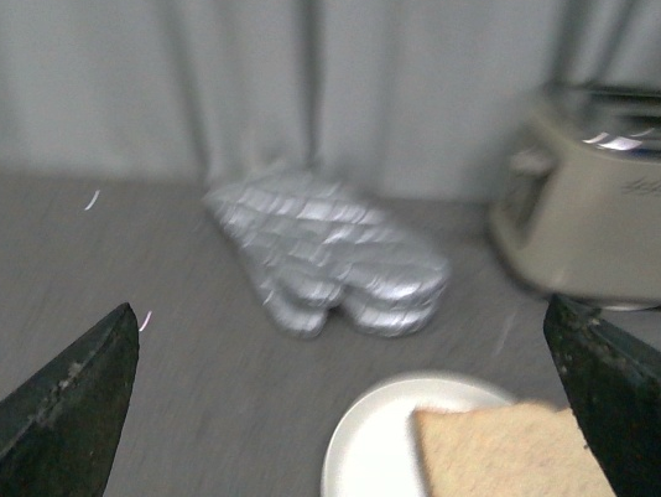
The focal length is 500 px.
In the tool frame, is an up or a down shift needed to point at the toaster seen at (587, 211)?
Down.
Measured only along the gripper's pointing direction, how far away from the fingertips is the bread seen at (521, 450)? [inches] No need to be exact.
5 inches.
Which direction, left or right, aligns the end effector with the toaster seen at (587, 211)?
Right.
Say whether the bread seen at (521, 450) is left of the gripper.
No.
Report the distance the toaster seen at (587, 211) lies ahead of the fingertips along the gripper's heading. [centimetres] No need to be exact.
31 centimetres.
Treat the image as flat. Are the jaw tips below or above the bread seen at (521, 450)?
Above.
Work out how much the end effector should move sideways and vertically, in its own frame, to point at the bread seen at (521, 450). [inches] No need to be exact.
6 inches to the right; 10 inches down.
